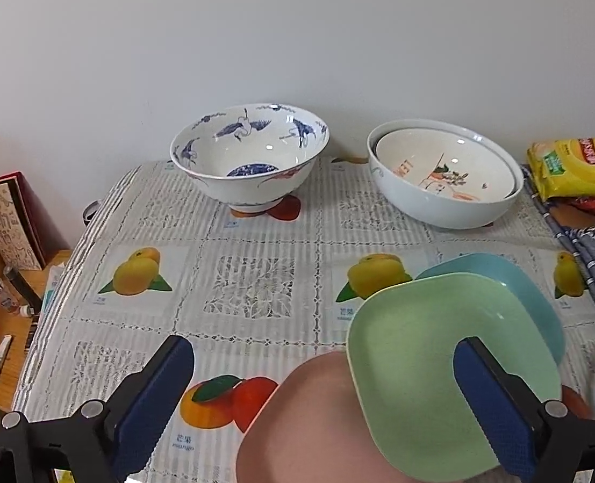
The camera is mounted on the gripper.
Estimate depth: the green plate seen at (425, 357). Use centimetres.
The camera is 21.0 centimetres from the green plate seen at (425, 357).
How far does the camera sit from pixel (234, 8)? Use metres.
The depth is 0.342 metres.
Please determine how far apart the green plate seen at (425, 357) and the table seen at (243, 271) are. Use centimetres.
It comes to 18.8 centimetres.
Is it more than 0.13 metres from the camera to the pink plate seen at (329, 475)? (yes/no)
Yes.
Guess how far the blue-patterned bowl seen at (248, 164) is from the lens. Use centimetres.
It's about 42.4 centimetres away.
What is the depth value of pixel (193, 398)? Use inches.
Somewhere near 9.0 inches.
